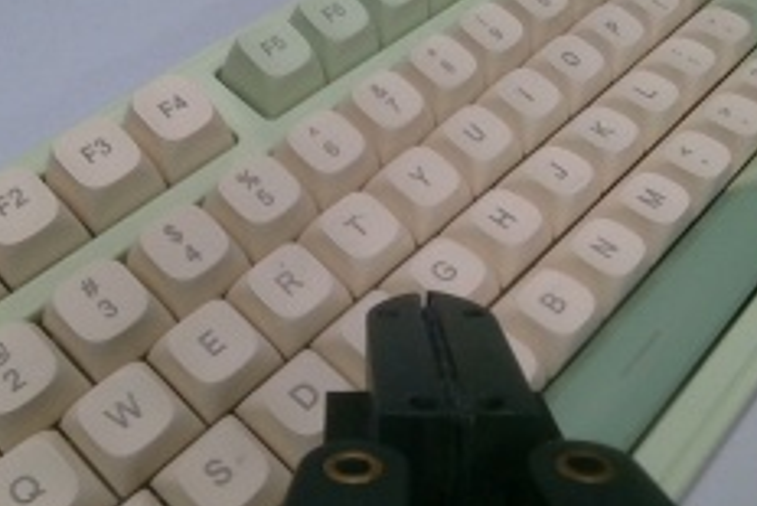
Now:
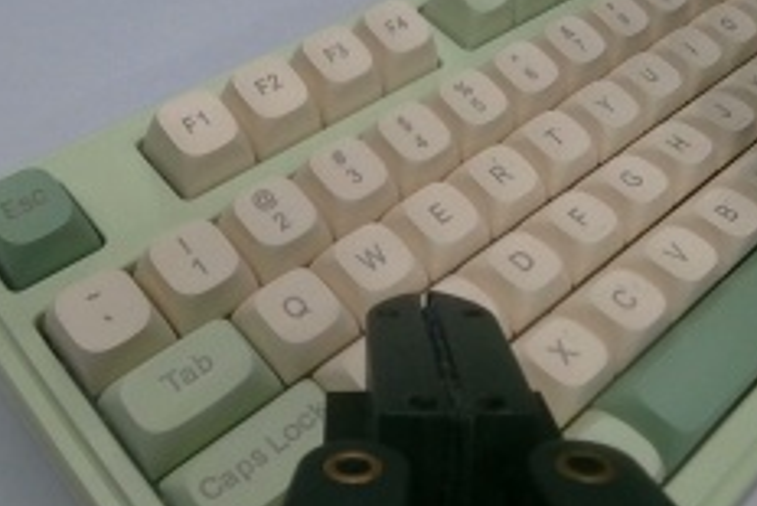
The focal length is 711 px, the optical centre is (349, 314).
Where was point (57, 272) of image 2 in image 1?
out of view
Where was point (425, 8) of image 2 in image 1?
[222, 72]
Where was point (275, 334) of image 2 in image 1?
out of view
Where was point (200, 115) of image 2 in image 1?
out of view
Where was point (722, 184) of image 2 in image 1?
[552, 263]
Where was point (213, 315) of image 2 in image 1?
out of view
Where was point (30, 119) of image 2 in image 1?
out of view
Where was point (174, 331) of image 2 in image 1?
out of view
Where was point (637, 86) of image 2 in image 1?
[460, 149]
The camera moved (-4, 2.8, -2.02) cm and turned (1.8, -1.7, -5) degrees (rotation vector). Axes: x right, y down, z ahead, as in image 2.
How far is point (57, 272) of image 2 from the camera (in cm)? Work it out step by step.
In image 1: out of view, so can't triangulate
Depth by eye: about 13.5 cm
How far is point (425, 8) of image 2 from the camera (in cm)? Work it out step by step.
In image 1: (222, 72)
Lens distortion: small
Corrected for the turn = (222, 72) rotated by (-1.8, 1.7, 5) degrees = (265, 89)
Shift in x = 265 - 425 = -160 px
Pixels from centre = 265 - 349 = -84 px
Depth = (focal length * move right - pixels from centre * move ahead) / shift = (711 * (-4) - (-84) * (-2.02)) / (-160) = (-2844 - 169.68) / (-160) = -3013.68 / (-160) = 18.8 cm
